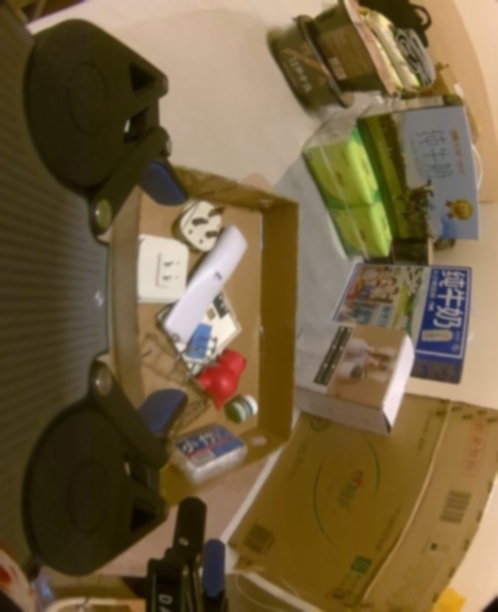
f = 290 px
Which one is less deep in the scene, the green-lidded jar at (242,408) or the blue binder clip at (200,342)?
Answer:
the blue binder clip
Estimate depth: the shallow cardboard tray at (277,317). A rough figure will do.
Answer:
38 cm
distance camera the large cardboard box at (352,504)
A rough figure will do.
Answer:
35 cm
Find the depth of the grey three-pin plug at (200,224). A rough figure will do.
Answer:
29 cm
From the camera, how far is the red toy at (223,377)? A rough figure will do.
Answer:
31 cm
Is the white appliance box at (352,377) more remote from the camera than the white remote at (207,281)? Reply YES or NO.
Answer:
YES
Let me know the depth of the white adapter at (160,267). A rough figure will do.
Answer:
25 cm
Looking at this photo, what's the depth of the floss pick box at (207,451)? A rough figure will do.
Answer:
29 cm
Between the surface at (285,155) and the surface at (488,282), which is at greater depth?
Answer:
the surface at (488,282)
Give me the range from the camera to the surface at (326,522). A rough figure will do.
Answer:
35 cm
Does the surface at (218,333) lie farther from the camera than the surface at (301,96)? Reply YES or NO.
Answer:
NO
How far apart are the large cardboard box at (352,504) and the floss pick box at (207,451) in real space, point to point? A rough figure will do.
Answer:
27 cm
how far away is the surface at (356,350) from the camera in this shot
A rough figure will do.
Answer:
41 cm
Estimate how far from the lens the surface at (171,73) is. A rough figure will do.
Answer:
25 cm
